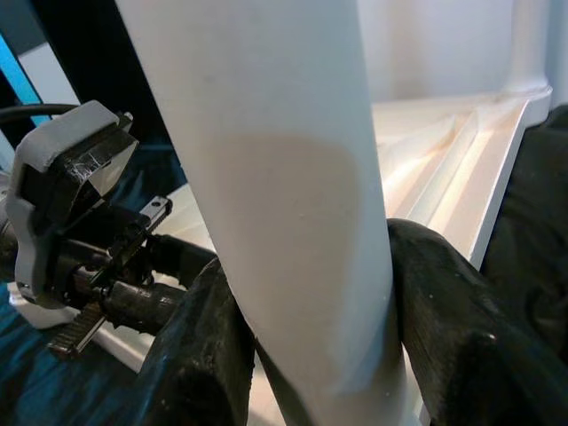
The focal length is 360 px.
So how far away from us is the spot at x=404, y=410 in this picture in cm? Just the number.
8.1

Would the spot at x=155, y=211 be farther from the viewpoint than the spot at x=62, y=231?
yes

Estimate how far from the lens the spot at x=327, y=378 is. Give it in cm. Just the number.
6.8

the depth at the spot at x=404, y=237 in cm? Just the number.
7.4

